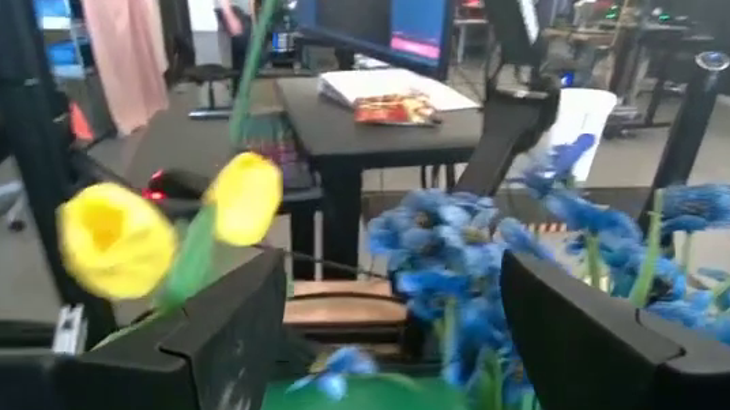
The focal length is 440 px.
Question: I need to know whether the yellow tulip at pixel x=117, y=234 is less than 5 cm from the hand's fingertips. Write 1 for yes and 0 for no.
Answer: 0

